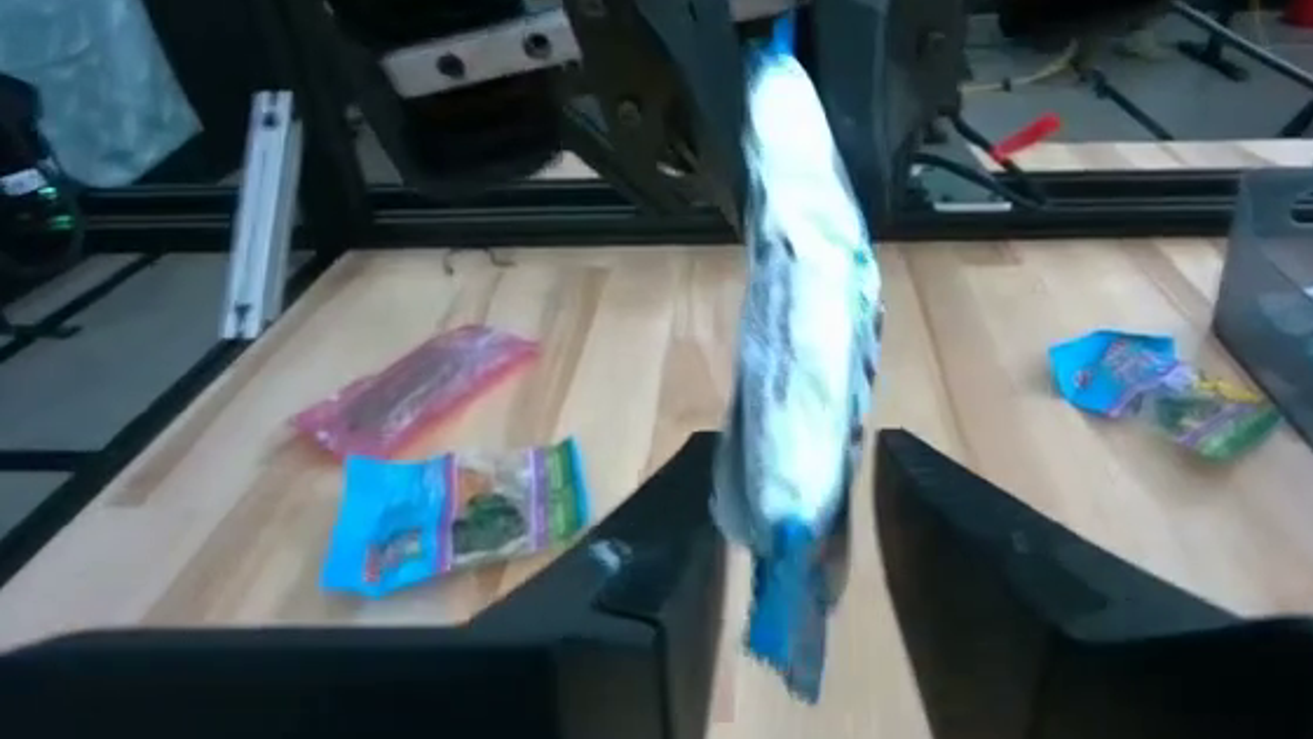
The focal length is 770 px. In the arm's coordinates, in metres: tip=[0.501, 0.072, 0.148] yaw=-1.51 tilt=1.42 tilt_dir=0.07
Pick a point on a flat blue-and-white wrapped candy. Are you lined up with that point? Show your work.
Flat blue-and-white wrapped candy: at (798, 371)
Going straight down, the gripper lands at: (820, 470)
Gap right in the image ~ -0.004 m
Gap up in the image ~ -0.016 m, ignoring height (the point only appears above the landing spot because of the viewpoint)
Image right, in the arm's axes = (cos(yaw), sin(yaw)) = (cos(-1.51), sin(-1.51)) = (0.061, -0.998)
Image up, in the arm's axes = (-sin(yaw), cos(yaw)) = (0.998, 0.061)
Move = gap right * image right + gap up * image up = -0.004 * (0.061, -0.998) + (-0.016) * (0.998, 0.061) = (-0.016, 0.003) m
New position = tip + move = (0.501, 0.072) + (-0.016, 0.003) = (0.485, 0.075) m
Distance to move = sqrt((-0.016)**2 + 0.003**2) = 0.016 m
Lined up (within 0.02 m)? 0.016 < 0.02, so yes
